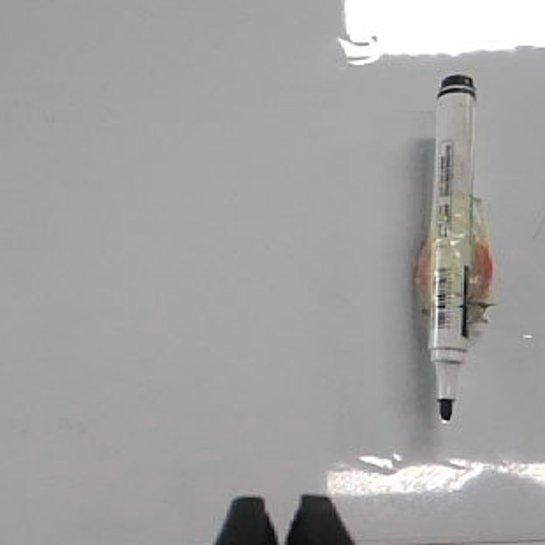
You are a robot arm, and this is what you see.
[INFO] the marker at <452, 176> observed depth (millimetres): 338
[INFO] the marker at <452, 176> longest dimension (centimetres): 13.5
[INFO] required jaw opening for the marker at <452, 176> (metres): 0.017
